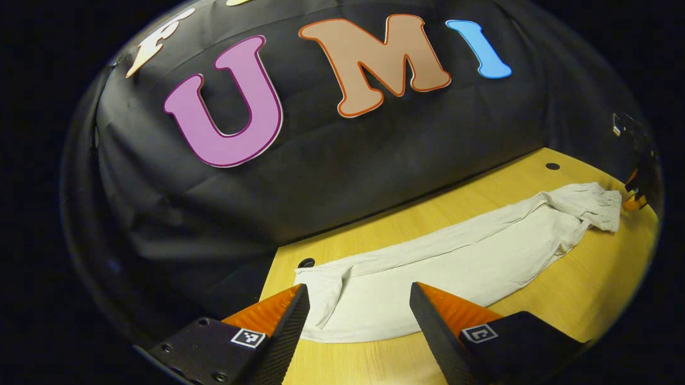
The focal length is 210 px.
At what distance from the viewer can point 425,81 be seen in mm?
410

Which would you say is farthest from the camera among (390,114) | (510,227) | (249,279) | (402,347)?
(249,279)

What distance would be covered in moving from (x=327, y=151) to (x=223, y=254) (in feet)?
1.669

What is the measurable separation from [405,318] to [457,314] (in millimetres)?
252

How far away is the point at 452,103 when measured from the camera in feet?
1.448

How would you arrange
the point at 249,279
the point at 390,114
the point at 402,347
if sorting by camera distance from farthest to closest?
1. the point at 249,279
2. the point at 390,114
3. the point at 402,347

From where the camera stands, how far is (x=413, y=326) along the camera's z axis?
0.246 meters

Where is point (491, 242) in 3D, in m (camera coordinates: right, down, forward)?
(0.297, 0.113, 0.317)

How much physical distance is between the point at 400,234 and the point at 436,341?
425mm

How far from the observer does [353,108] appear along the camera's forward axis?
0.420m

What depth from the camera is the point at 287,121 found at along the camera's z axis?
0.411 meters

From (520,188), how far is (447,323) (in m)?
0.573

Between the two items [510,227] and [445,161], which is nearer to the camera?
[510,227]

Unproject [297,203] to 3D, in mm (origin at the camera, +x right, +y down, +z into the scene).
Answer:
(-120, 32, 531)

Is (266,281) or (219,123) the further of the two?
(266,281)

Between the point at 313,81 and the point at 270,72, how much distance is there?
98 millimetres

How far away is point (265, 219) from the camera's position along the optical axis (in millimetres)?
546

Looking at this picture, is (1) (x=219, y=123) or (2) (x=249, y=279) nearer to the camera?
(1) (x=219, y=123)

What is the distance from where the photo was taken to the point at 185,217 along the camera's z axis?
47.5 cm

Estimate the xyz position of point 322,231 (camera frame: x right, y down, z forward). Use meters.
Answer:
(-0.063, 0.140, 0.626)

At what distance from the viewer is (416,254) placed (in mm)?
388

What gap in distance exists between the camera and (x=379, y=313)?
30.4cm

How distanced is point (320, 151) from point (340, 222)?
24.4cm
